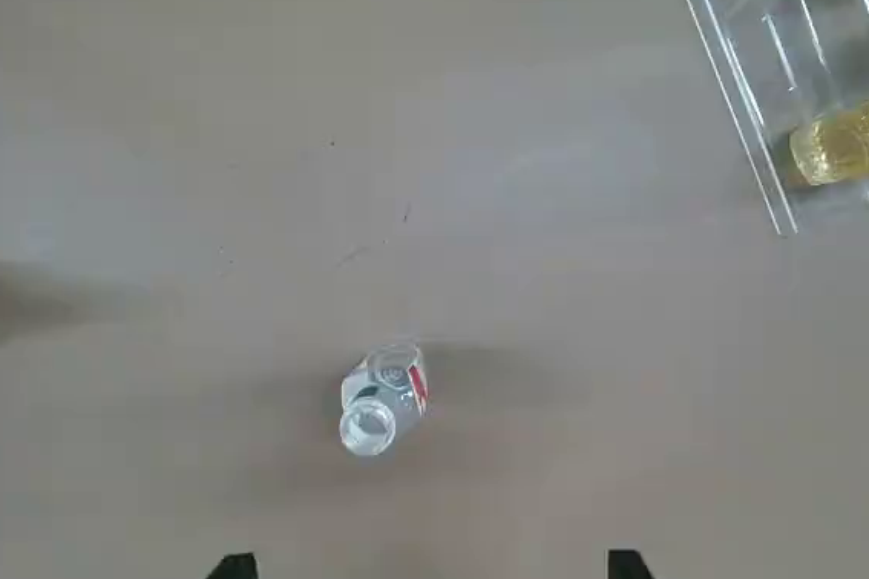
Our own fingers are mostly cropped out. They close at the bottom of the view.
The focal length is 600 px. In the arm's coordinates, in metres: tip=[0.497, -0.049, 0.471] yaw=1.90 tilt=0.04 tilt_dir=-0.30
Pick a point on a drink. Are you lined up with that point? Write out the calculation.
Drink: pixel (385, 391)
Where the gripper would land: (474, 334)
Gap right in the image ≈ -0.068 m
Gap up in the image ≈ -0.026 m
Image right, in the arm's axes = (cos(yaw), sin(yaw)) = (cos(1.90), sin(1.90)) = (-0.323, 0.946)
Image up, in the arm's axes = (-sin(yaw), cos(yaw)) = (-0.946, -0.323)
Move = gap right × image right + gap up × image up = -0.068 × (-0.323, 0.946) + (-0.026) × (-0.946, -0.323) = (0.047, -0.056) m
Target = tip + move = (0.497, -0.049) + (0.047, -0.056) = (0.544, -0.105) m
Length of the move = √(0.047² + (-0.056)²) = 0.073 m
Lined up (within 0.02 m)? 0.073 ≥ 0.02, so no
